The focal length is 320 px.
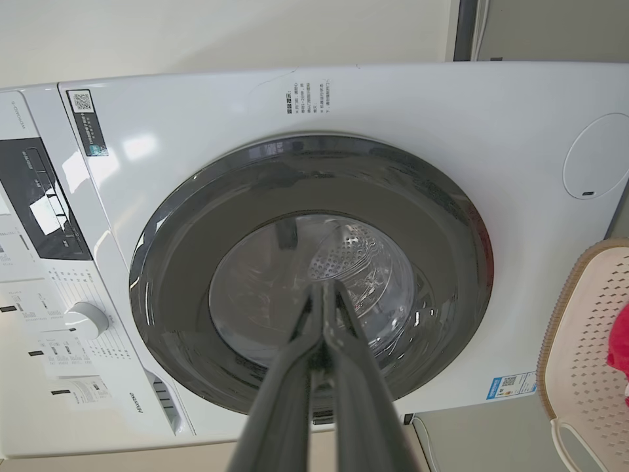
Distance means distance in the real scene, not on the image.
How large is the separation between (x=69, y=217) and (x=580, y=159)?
0.623 metres

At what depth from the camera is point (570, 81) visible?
320 mm

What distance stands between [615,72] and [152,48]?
0.692 metres

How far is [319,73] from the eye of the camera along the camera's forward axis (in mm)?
318

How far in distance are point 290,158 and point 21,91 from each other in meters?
0.289

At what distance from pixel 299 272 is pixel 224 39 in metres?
0.455

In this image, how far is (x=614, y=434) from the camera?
400 mm

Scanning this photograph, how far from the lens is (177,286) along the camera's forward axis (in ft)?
1.350

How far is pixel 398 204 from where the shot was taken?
0.346 meters

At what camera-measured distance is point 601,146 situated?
1.173 feet

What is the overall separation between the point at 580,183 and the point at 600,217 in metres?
0.068

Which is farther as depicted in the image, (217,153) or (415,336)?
(415,336)

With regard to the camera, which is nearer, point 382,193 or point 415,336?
point 382,193

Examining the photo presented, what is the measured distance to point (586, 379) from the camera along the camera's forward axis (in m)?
0.424

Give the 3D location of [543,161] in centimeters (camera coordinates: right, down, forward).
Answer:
(26.8, -8.7, 36.5)

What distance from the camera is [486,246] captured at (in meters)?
0.382

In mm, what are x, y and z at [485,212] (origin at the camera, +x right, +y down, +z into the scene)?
(216, -29, 398)

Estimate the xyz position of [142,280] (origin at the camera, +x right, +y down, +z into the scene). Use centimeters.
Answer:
(-21.2, 5.5, 39.8)

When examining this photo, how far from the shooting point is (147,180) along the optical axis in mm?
368

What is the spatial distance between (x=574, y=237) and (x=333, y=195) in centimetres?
34.6
